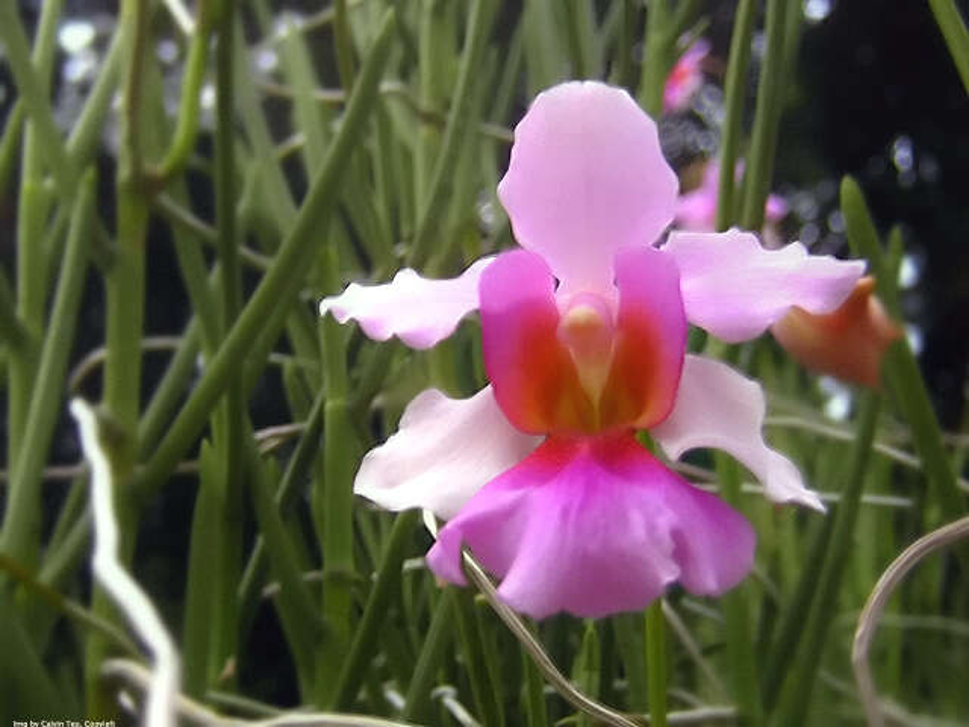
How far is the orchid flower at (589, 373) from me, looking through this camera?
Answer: About 18.0 centimeters
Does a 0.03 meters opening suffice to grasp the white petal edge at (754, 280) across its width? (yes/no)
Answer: Yes
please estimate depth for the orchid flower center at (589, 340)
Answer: About 18.0 centimeters
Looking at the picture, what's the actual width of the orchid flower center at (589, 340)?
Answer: About 0.6 centimeters
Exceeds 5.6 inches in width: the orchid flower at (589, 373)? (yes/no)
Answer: No
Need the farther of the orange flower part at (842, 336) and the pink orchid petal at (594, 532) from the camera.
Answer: The orange flower part
